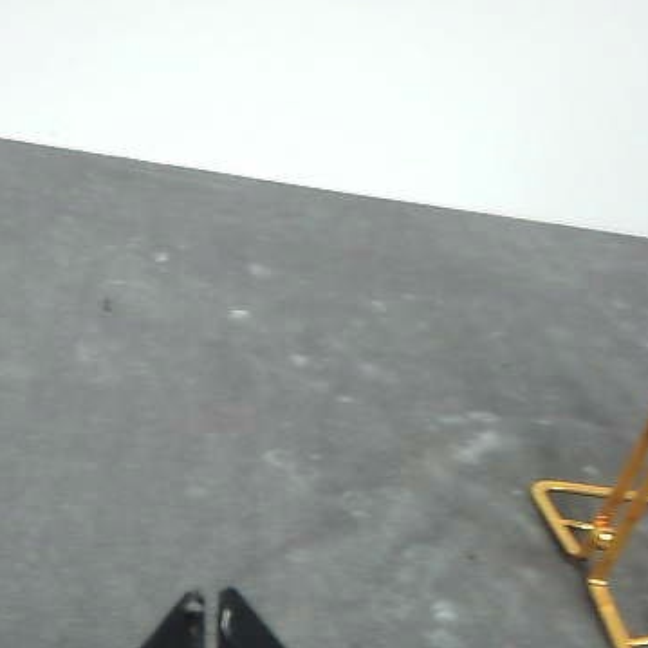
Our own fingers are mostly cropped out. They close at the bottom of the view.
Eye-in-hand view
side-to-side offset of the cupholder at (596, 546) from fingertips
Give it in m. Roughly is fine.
From here, 0.16m to the right.

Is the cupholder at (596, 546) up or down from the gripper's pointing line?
Move the gripper down.

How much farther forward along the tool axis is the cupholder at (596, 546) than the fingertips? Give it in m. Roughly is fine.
0.20m or so.

